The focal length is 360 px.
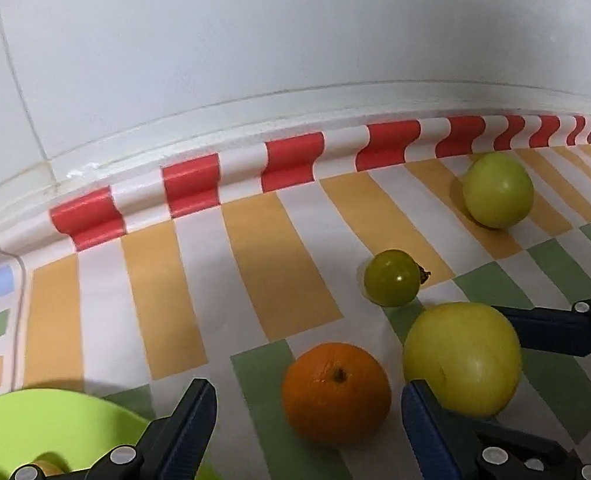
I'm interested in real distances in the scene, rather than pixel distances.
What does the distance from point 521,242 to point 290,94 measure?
18.2 centimetres

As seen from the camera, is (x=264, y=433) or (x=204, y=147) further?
(x=204, y=147)

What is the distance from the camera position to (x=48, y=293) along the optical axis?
0.185 m

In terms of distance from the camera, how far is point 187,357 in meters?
0.155

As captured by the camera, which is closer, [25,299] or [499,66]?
[25,299]

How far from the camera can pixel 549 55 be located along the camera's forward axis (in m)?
0.266

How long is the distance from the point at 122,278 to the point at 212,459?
4.64 inches

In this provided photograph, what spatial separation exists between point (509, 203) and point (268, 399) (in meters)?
0.180

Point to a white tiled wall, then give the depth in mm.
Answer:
[255, 14], 181 mm

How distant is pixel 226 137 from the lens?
0.714 feet

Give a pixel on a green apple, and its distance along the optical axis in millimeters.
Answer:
(497, 191), 195 millimeters

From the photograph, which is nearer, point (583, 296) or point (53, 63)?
point (53, 63)

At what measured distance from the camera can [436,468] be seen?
71 mm

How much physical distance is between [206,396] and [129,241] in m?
0.143

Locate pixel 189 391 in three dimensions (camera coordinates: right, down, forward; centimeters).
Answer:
(-3.4, 4.6, 10.1)

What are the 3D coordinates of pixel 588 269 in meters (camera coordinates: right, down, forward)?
(0.207, 0.012, 0.191)

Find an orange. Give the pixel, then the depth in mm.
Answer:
(335, 393), 110 mm

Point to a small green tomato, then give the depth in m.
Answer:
(391,278), 0.162 m

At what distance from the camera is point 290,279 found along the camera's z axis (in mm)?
188

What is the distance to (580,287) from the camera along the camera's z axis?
18.0 centimetres

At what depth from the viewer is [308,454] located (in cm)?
12.2
